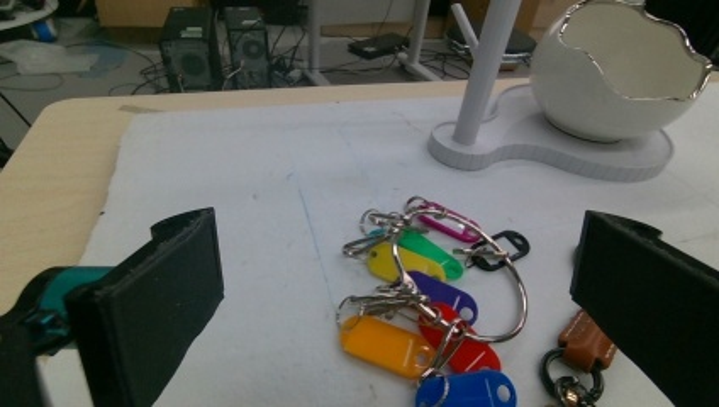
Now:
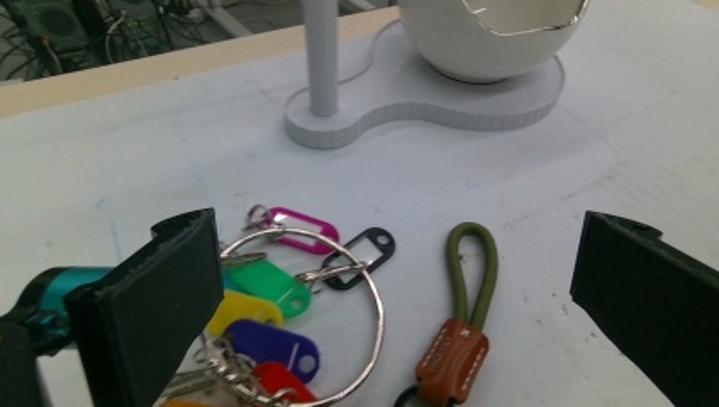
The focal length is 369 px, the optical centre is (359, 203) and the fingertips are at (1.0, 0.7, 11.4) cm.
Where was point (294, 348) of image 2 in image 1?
[456, 299]
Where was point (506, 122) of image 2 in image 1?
[619, 174]
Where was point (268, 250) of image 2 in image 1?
[424, 230]
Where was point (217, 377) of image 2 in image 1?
[412, 296]
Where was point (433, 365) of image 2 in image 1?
[578, 334]
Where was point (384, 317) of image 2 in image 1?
[526, 296]
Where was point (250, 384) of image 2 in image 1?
[434, 309]
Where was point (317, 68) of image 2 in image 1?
[470, 107]
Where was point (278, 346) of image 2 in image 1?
[445, 295]
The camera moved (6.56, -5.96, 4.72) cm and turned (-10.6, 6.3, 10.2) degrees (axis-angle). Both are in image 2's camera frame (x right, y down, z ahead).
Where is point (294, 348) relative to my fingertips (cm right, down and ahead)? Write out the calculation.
Same point in image 1: (456, 299)
Lens distortion: small
With the camera's turn undone = (456, 299) rotated by (10.6, -6.3, -10.2) degrees = (421, 213)
Shift in y = 213 - 348 = -135 px
Pixels from centre = 213 - 203 = 10 px
Depth = (focal length * move down - pixels from centre * move ahead) / shift = (369 * (-5.96) - 10 * 4.72) / (-135) = (-2199.24 - 47.2) / (-135) = -2246.44 / (-135) = 16.6 cm
Right of the camera = (x - centre x) * depth / focal length = (294 - 359) * 16.6 / 369 = -2.9 cm
Down from the camera = (y - centre y) * depth / focal length = (348 - 203) * 16.6 / 369 = 6.5 cm
Offset = (right, down, depth) - fingertips = (-2.9, 6.5, 16.6) - (1.0, 0.7, 11.4) = (-3.9, 5.8, 5.2) cm
Is that point where the fingertips would close? no
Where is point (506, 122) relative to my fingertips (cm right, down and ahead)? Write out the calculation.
Same point in image 1: (619, 174)
Lens distortion: small
With the camera's turn undone = (619, 174) rotated by (10.6, -6.3, -10.2) degrees = (557, 67)
Shift in y = 67 - 122 = -55 px
Pixels from centre = 67 - 203 = -136 px
Depth = (focal length * move down - pixels from centre * move ahead) / shift = (369 * (-5.96) - (-136) * 4.72) / (-55) = (-2199.24 - (-641.92)) / (-55) = -1557.32 / (-55) = 28.3 cm
Right of the camera = (x - centre x) * depth / focal length = (506 - 359) * 28.3 / 369 = 11.3 cm
Down from the camera = (y - centre y) * depth / focal length = (122 - 203) * 28.3 / 369 = -6.2 cm
Offset = (right, down, depth) - fingertips = (11.3, -6.2, 28.3) - (1.0, 0.7, 11.4) = (10.3, -6.9, 16.9) cm
Is that point where the fingertips would close? no
